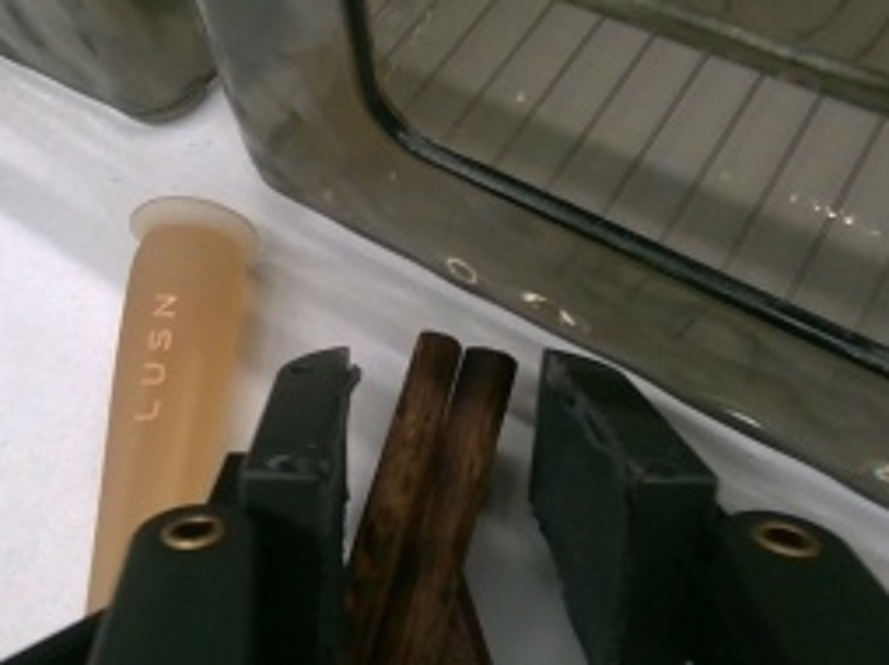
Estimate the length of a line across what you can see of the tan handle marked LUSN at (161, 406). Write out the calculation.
True size ≈ 1.8 cm
Opposite edges: (109, 400), (230, 416)
Size in pixels = √((230 - 109)² + (416 - 400)²) = 122 px
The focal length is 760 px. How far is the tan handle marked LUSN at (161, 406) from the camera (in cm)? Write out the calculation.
Depth = focal length · true size / size in pixels = 760 · 1.8 / 122 = 11.2 cm
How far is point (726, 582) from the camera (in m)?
0.06
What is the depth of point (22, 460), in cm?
12.2
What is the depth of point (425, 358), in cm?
8.6
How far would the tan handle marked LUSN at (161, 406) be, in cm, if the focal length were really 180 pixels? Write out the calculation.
Depth = focal length · true size / size in pixels = 180 · 1.8 / 122 = 2.7 cm
